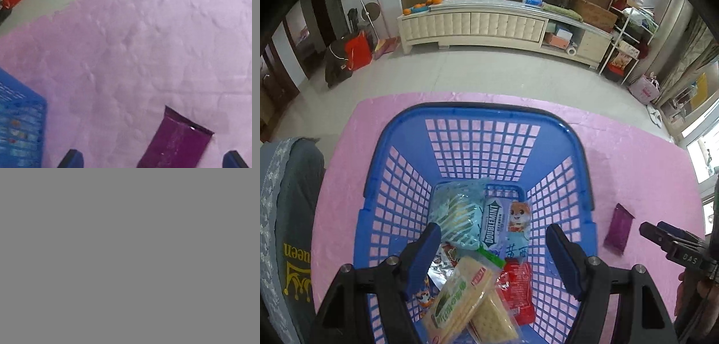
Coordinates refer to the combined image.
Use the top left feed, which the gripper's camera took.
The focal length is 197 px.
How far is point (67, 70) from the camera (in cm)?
25.6
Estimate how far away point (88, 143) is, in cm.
21.4
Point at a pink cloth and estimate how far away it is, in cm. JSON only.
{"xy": [248, 47], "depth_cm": 19.2}
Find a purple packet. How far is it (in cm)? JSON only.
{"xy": [172, 153], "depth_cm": 18.0}
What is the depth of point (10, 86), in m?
0.189
